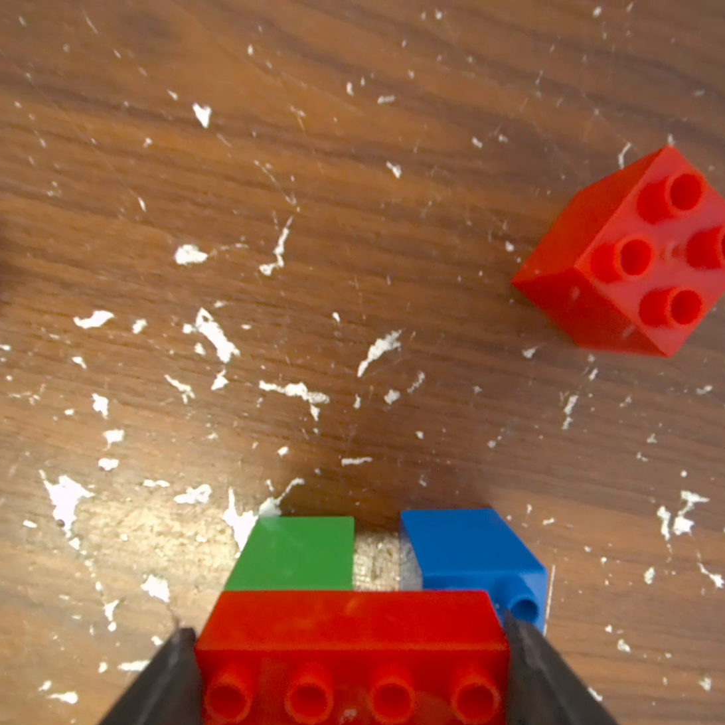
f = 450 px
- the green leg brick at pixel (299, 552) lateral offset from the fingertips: left by 1.2 cm
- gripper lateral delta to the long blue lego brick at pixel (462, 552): right by 3.2 cm
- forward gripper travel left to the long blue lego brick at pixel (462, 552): 2.9 cm
